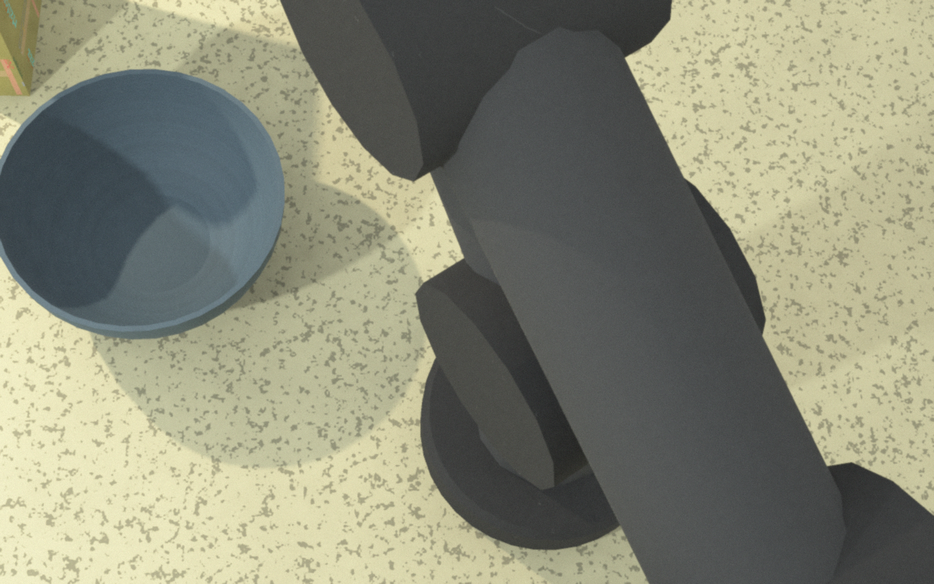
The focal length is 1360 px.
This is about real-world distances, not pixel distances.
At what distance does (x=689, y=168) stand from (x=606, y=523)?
239 millimetres

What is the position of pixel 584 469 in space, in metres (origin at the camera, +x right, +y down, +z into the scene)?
(0.061, 0.092, 0.703)

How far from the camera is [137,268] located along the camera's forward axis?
781mm

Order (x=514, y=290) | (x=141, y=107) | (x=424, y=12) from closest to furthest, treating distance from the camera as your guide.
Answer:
(x=424, y=12) < (x=514, y=290) < (x=141, y=107)

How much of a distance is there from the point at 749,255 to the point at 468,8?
1.304ft

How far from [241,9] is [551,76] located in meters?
0.426

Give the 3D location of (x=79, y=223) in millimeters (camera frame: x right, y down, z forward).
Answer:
(-224, -39, 784)

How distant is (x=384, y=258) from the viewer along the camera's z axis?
798 millimetres

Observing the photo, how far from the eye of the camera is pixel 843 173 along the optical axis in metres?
0.838

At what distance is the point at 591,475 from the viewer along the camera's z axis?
28.39 inches

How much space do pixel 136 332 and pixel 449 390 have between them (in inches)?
6.61

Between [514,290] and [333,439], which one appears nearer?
[514,290]

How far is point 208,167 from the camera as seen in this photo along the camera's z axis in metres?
0.795

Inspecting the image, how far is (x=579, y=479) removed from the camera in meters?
0.720

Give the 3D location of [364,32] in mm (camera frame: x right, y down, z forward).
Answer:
(-35, -89, 464)

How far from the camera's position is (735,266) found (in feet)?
1.857

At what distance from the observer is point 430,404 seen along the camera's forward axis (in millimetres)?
730

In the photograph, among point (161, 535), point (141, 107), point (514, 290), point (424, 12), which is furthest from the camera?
point (141, 107)

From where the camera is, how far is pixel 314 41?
20.61 inches

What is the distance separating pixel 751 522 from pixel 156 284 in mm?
418

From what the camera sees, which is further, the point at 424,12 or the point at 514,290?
the point at 514,290

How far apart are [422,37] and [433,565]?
0.361m
